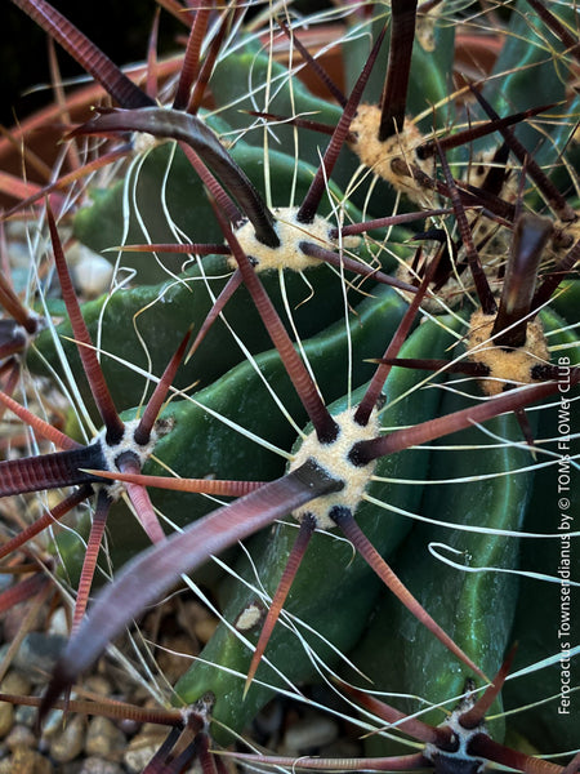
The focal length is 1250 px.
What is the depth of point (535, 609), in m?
0.194
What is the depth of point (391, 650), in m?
0.197
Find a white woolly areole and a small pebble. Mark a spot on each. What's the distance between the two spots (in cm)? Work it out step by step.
White woolly areole: pixel (289, 241), depth: about 18.7 cm
Small pebble: pixel (68, 739), depth: about 22.1 cm
Offset across the image: about 9.2 cm
Depth offset = 22.1 - 18.7 = 3.4 cm
Straight-line distance = sqrt(offset across the image^2 + depth offset^2) = sqrt(9.2^2 + 3.4^2) = 9.8 cm
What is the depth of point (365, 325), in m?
0.192
